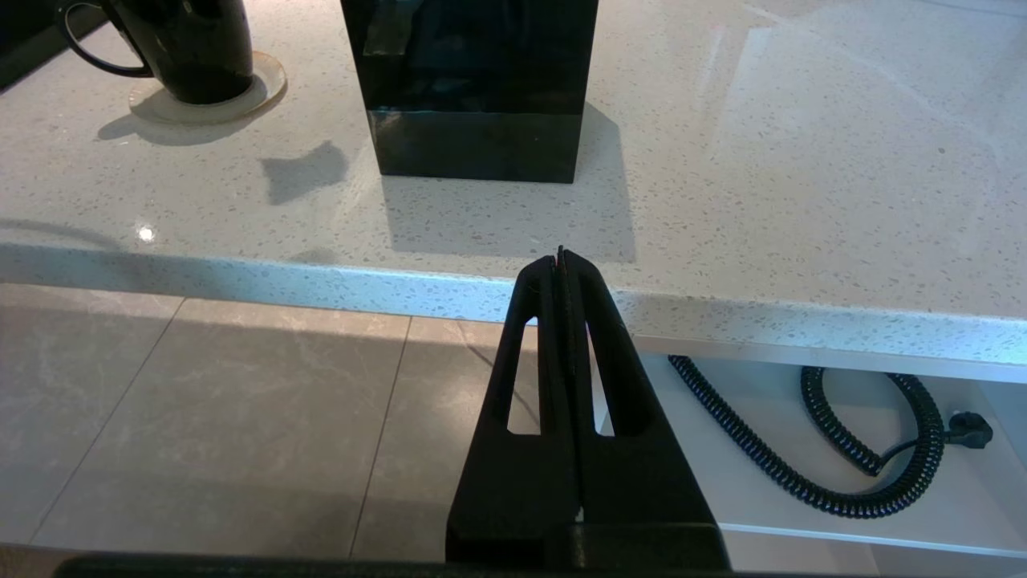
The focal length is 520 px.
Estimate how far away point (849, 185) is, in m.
0.354
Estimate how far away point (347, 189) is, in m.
0.339
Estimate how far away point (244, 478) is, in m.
1.079
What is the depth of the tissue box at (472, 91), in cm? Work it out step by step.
Real span ~ 12.4 cm
Edges: (361, 91), (586, 91)
Span in the image = 586 - 361 = 225 px
Depth = focal length * real span / span in the image = 520 * 12.4 / 225 = 28.7 cm
